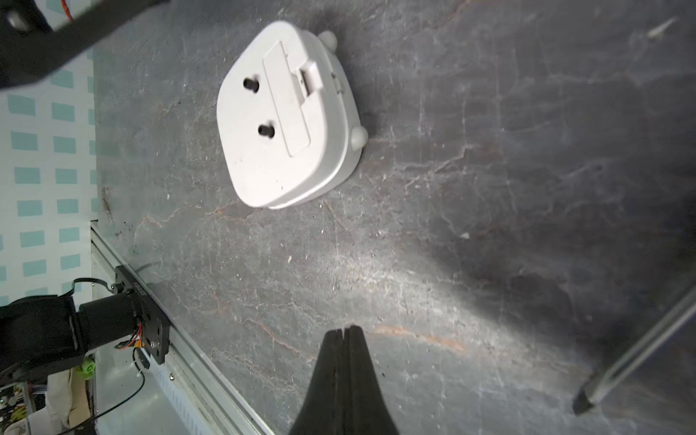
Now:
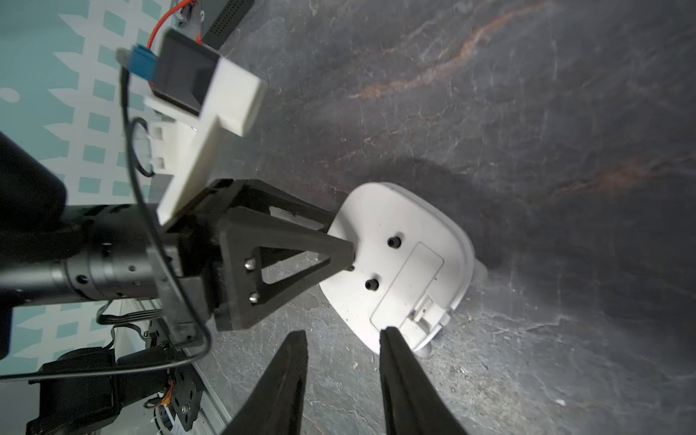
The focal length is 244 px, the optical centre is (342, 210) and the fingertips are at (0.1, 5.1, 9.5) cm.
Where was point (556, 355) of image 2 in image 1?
[462, 189]
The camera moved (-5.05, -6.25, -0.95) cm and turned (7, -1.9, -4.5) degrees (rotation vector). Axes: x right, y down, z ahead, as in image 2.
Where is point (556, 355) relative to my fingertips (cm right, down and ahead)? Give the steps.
Same point in image 1: (462, 189)
Lens distortion: small, but non-square pixels can throw off triangulation
Depth: about 13.0 cm
Right of the camera: about 11.5 cm
Down from the camera: about 7.2 cm
Offset = (right, down, depth) - fingertips = (11.5, 7.2, 13.0) - (0.1, 5.1, 9.5) = (11.4, 2.1, 3.5) cm
Between the fingers? no
